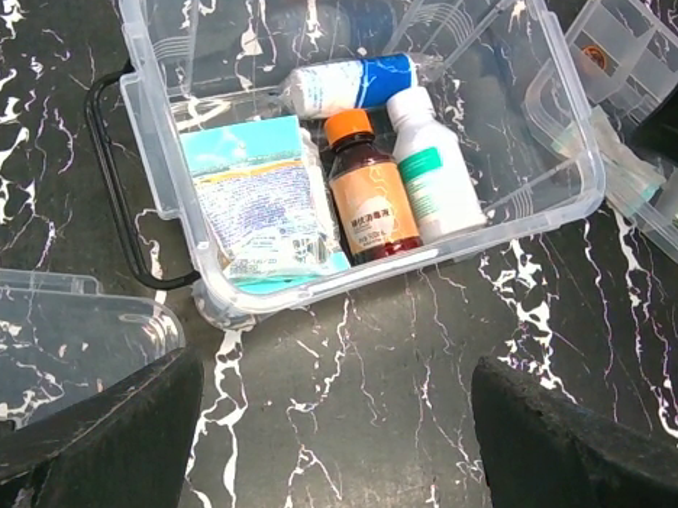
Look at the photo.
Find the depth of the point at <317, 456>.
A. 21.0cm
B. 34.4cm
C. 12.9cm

B.

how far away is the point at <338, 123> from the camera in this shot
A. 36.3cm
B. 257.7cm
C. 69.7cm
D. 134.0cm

A.

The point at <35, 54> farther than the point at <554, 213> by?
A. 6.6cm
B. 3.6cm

A.

